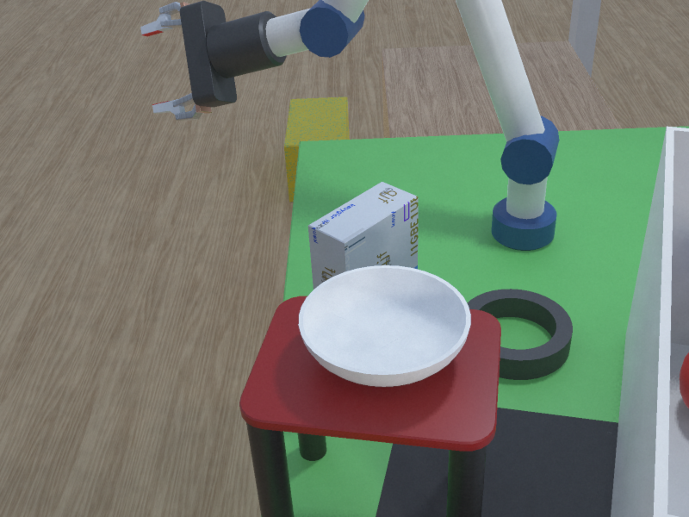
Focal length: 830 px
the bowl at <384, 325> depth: 57.9 cm
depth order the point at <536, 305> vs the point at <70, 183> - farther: the point at <70, 183>
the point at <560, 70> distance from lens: 205.0 cm
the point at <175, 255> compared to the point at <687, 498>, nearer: the point at <687, 498>
